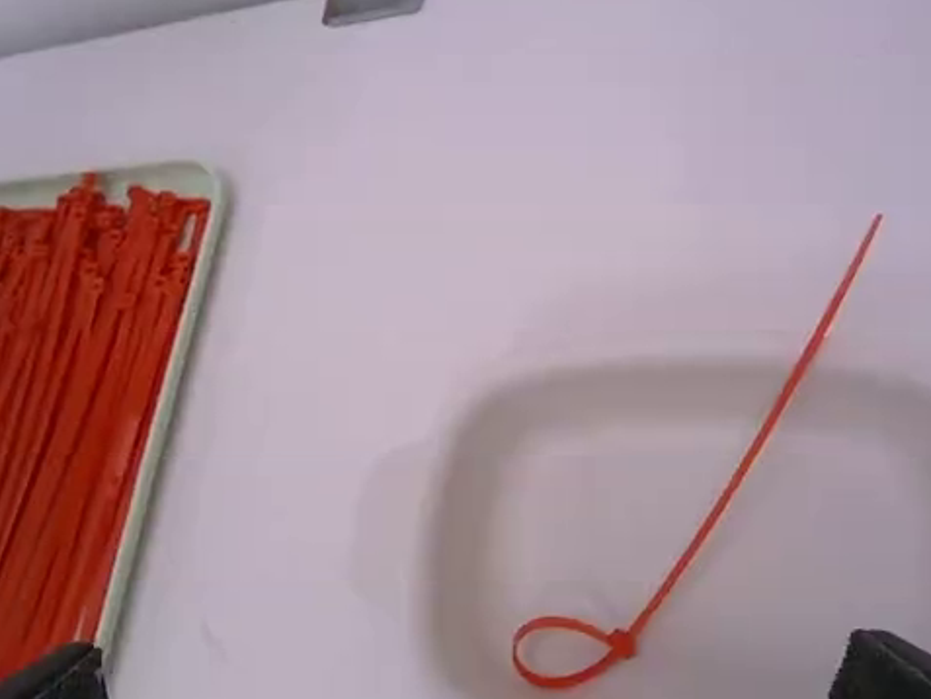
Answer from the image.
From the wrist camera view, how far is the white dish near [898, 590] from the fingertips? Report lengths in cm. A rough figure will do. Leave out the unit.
22
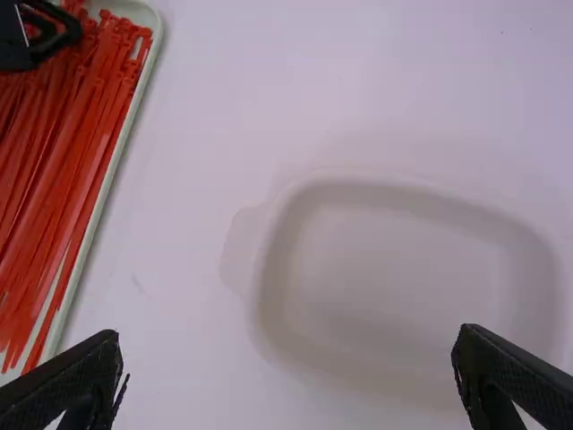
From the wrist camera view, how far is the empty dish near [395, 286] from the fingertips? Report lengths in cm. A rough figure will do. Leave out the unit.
18
